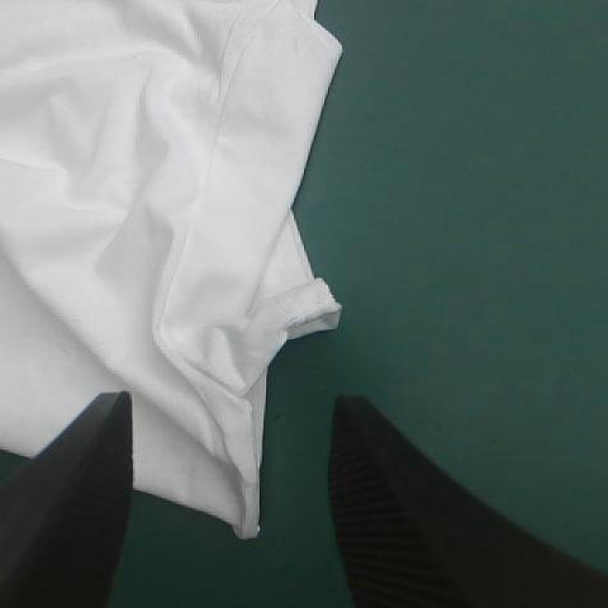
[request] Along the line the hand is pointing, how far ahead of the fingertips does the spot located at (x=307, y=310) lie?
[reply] 17.5 centimeters
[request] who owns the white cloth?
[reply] can't tell from the photo
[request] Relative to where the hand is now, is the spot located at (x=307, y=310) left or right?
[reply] right
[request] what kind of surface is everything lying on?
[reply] a plain dark green surface
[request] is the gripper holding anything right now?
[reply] no, its fingers are open and there's nothing gripped between them.
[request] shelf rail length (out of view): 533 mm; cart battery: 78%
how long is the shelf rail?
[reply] the shelf rail is 533 mm long.
